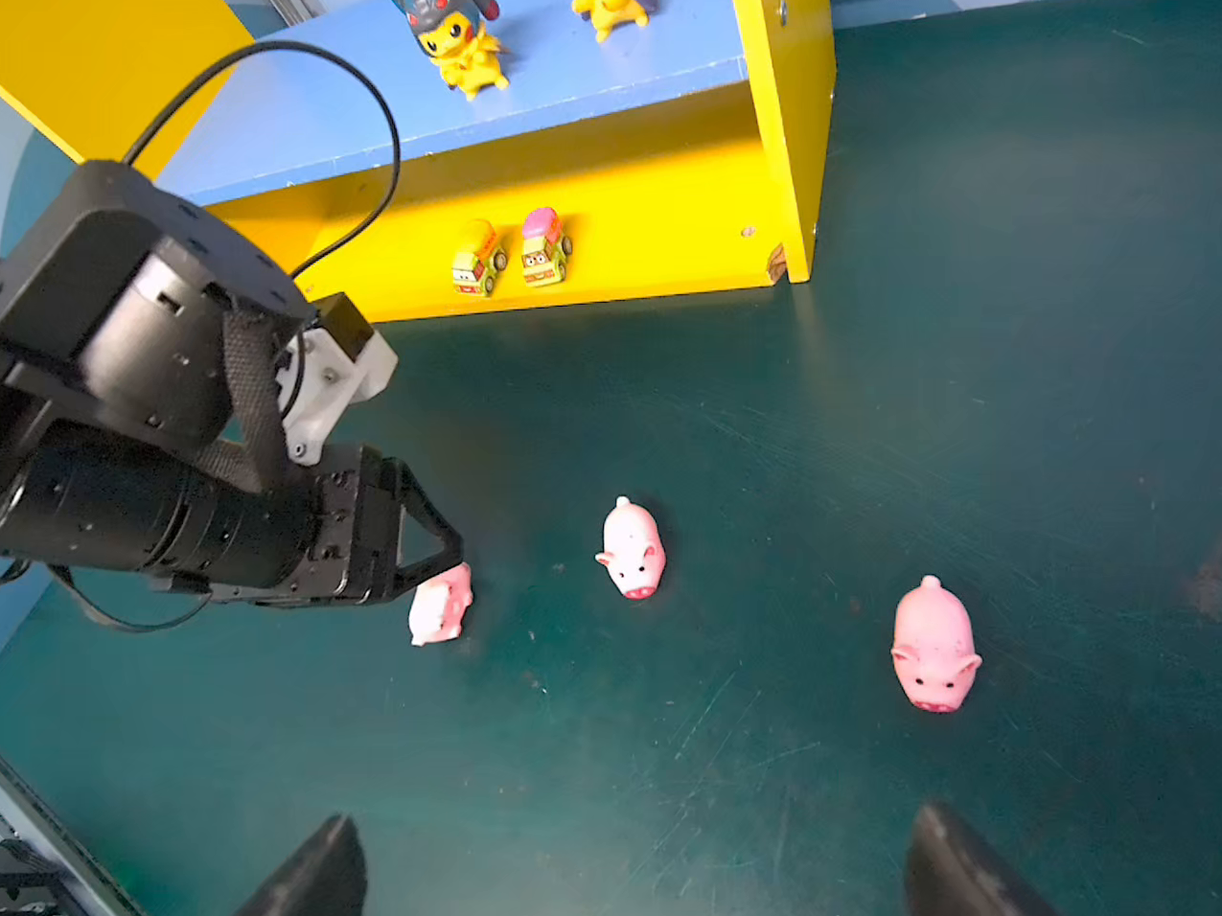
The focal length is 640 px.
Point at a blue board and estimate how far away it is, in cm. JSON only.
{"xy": [289, 126], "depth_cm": 48.0}
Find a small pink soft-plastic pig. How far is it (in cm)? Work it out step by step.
Location: (934, 653)
Edge pixels: (892, 656), (971, 634)
Apparent span = √((971 − 892)² + (656 − 634)²) = 82 px
True span ≈ 3.4 cm
Distance from the camera = focal length × true span / apparent span = 640 × 3.4 / 82 = 26.5 cm
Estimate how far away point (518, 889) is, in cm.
31.3
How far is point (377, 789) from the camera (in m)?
0.37
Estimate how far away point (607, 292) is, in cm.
47.3
